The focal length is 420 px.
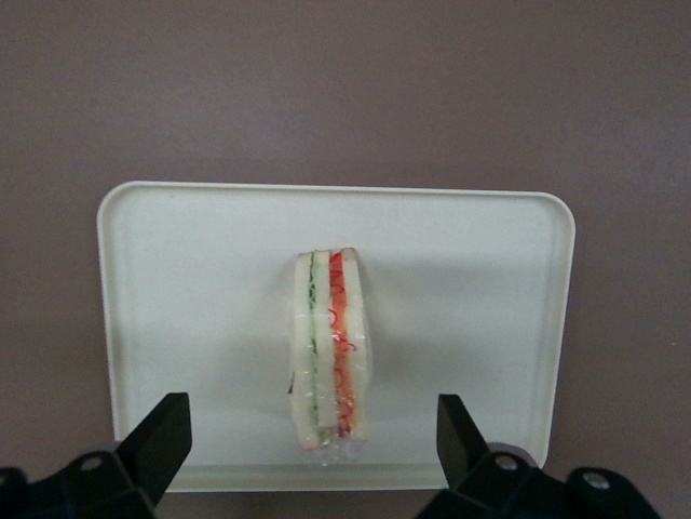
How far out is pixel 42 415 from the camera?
0.356 meters

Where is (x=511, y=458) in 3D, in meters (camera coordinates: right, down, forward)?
(0.040, 0.048, 0.103)

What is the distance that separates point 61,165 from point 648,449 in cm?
56.6

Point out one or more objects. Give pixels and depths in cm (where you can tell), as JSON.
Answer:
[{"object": "smooth matt tray", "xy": [193, 281], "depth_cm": 34.1}, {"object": "film-wrapped sandwich", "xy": [329, 353]}]

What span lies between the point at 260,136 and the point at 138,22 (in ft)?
0.390

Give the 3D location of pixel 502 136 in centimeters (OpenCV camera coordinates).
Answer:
(12.3, -10.3, 33.4)

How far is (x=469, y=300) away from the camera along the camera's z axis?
0.355 metres

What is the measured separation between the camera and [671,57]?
33.0 cm

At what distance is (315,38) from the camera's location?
0.315 m

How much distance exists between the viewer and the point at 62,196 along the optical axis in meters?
0.326

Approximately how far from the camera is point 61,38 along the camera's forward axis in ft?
1.006

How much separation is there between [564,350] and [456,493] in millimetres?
329

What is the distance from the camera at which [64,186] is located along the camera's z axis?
0.324m

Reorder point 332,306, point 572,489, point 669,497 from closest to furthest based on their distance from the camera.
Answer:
point 572,489, point 332,306, point 669,497

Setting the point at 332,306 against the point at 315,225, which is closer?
the point at 332,306

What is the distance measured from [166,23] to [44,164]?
14.3cm

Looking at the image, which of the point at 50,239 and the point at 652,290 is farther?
the point at 652,290

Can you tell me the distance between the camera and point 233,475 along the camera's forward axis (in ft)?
1.214
